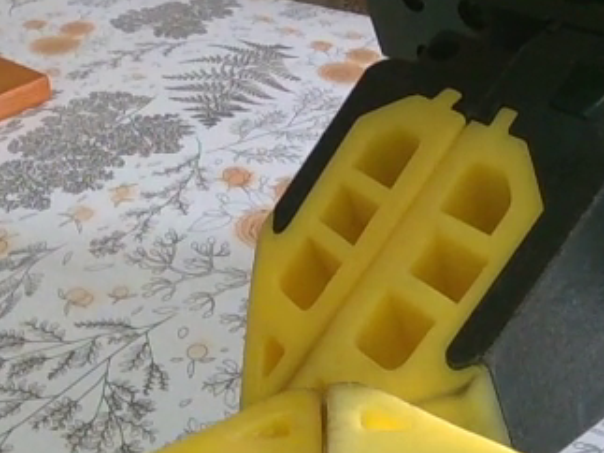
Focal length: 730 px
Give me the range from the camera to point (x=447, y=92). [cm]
Estimated at 12.0 centimeters.
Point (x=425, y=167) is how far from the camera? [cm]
It's about 11.5 centimeters away.
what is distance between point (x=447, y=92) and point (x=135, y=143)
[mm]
Roughly 373 millimeters.
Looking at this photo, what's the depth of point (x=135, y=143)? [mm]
468 millimeters, roughly.
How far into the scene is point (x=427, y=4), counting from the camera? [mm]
139 millimeters from the camera.
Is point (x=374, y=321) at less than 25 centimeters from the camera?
Yes
